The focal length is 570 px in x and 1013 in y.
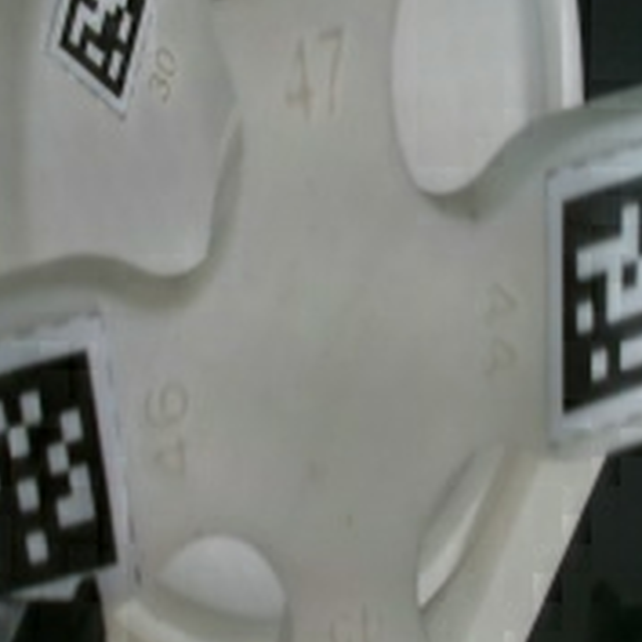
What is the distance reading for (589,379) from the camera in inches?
3.65

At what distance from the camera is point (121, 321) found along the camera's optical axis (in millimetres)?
80

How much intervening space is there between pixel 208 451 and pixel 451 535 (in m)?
0.148

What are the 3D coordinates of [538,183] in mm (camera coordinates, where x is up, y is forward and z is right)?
(11, 86, 32)

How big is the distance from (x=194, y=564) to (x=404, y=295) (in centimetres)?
14.9

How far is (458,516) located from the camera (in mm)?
214

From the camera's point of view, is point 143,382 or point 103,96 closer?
point 143,382

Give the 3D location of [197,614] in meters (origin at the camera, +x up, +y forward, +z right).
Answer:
(-0.061, 0.209, -0.045)

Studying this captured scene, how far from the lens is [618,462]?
9.30 inches

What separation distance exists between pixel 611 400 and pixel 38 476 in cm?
8.9

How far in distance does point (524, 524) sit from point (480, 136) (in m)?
0.078

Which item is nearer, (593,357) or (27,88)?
(593,357)

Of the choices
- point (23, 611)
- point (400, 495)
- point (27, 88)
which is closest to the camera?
point (23, 611)

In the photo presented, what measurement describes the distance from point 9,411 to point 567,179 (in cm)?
8.3

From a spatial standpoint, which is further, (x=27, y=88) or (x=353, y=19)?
(x=27, y=88)

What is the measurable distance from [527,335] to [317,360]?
0.033 m

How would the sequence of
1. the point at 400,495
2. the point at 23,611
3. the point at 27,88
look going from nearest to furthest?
the point at 23,611 → the point at 400,495 → the point at 27,88

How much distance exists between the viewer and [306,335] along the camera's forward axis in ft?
0.276

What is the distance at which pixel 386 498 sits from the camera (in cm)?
9.1

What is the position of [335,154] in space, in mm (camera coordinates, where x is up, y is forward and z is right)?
(13, 80, 2)

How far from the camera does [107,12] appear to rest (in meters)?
0.179

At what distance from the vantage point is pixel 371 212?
82 millimetres

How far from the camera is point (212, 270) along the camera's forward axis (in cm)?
8.1
